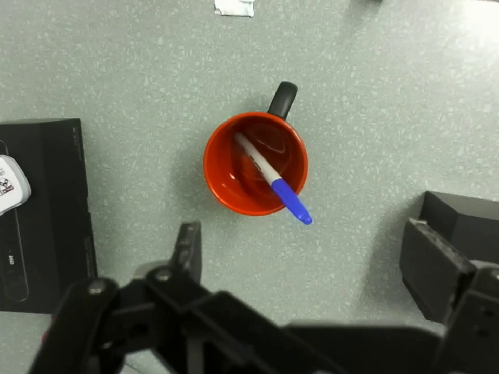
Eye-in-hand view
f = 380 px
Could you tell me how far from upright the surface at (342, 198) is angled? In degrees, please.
Approx. 90 deg.

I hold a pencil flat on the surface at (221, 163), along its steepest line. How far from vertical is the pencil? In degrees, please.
Approx. 8 deg.

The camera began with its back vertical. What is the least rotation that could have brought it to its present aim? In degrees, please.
Approx. 76 deg.

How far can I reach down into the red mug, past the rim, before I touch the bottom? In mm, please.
Approx. 80 millimetres.

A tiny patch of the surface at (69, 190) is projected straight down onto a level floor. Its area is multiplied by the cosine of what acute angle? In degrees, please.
Approx. 90 deg.

